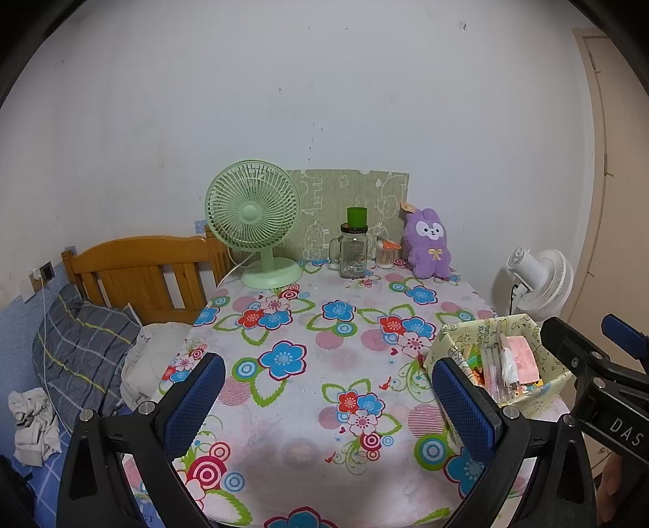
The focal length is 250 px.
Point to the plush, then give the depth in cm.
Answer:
[430,246], 65.5 cm

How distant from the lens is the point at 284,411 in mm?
315

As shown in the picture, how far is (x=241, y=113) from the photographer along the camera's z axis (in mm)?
572

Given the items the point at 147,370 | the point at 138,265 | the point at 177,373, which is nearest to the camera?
the point at 177,373

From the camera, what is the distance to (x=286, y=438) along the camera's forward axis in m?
0.276

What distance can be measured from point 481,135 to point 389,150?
0.348 m

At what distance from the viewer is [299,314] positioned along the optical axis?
52.7 cm

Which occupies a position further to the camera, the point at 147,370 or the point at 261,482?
the point at 147,370

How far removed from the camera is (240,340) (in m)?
0.450

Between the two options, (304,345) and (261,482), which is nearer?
(261,482)

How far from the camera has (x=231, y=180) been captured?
0.463 meters

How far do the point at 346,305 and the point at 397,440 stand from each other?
330mm

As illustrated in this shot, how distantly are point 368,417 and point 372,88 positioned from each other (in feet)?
2.594

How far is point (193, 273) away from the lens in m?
0.764

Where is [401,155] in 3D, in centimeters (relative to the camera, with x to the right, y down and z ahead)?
(22.2, -38.2, 65.2)

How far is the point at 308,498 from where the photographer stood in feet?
0.664

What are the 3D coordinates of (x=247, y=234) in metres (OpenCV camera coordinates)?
(-0.175, -0.107, 0.522)

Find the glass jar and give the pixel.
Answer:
[352,256]

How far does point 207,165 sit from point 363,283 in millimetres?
582
